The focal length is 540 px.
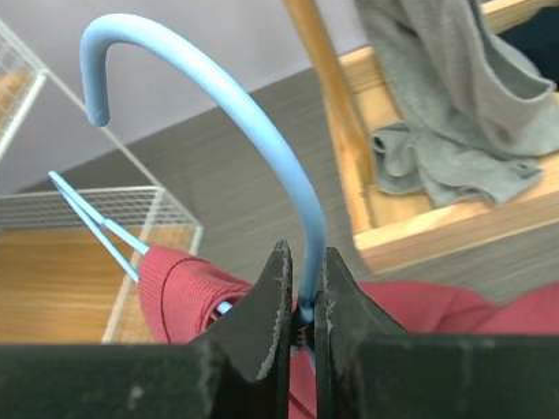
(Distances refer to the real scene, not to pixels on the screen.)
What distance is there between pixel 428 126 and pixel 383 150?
2.14 inches

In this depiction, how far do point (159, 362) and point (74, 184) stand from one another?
0.729 m

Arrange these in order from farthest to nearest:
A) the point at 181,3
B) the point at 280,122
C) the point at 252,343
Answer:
1. the point at 280,122
2. the point at 181,3
3. the point at 252,343

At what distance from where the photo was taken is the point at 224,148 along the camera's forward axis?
0.641 metres

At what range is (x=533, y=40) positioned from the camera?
1.566 feet

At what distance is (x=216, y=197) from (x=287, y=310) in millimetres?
510

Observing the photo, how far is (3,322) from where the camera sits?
2.011 ft

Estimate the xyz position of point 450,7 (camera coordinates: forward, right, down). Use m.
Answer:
(0.287, 0.095, -0.112)

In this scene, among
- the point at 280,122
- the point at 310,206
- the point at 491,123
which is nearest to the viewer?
the point at 310,206

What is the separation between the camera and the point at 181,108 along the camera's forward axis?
69.2 centimetres

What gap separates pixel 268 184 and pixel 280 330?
0.499m

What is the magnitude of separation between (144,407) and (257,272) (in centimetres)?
50.4

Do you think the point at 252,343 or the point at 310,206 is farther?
the point at 310,206

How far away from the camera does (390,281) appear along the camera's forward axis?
0.468 m

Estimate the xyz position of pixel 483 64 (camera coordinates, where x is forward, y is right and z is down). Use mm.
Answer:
(303, 119, -85)

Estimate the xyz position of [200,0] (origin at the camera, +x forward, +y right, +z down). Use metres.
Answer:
(0.581, -0.085, -0.226)

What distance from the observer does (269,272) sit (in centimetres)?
12.3

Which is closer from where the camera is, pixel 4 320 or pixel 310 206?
pixel 310 206

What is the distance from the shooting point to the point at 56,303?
599 millimetres

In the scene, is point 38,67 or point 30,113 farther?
point 30,113

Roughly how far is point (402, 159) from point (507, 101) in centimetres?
15.9

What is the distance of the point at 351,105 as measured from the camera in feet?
1.448

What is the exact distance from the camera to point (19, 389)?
0.034 metres
